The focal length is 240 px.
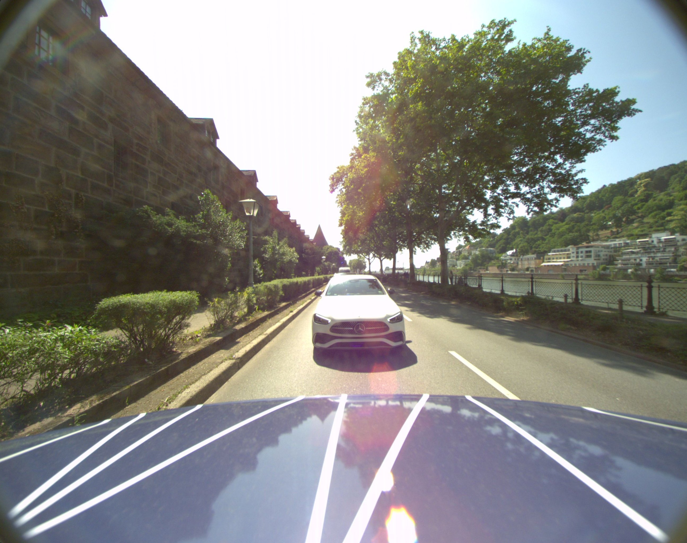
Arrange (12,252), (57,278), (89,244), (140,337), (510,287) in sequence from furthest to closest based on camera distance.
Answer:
(510,287)
(89,244)
(57,278)
(12,252)
(140,337)

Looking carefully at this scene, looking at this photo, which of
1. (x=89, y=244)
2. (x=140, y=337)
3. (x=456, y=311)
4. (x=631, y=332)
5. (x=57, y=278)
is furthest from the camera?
(x=456, y=311)

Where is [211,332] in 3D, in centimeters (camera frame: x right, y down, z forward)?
(-295, 128, 533)

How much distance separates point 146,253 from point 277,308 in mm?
4644

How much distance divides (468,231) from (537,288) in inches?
711

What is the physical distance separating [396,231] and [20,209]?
39917mm

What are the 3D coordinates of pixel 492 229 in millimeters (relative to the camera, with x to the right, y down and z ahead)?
(16020, -4809, 26106)

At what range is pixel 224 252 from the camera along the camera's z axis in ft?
38.8

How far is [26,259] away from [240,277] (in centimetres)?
1239

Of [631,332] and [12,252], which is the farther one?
[12,252]

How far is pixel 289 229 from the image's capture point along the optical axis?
1390 inches

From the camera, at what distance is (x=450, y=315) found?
9.32 meters

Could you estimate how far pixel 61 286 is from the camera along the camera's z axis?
21.8 ft

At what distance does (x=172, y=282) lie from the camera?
8642 millimetres

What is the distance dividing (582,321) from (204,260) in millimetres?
13197

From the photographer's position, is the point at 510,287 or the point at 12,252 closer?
the point at 12,252

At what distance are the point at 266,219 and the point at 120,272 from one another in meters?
17.5

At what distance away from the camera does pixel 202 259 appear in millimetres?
10592

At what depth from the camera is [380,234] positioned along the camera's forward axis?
4423 centimetres

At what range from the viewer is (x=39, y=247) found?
242 inches

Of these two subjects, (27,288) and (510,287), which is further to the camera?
(510,287)

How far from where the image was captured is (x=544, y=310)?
7.28 meters

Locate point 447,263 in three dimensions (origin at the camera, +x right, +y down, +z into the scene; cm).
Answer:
(832, -87, 1963)
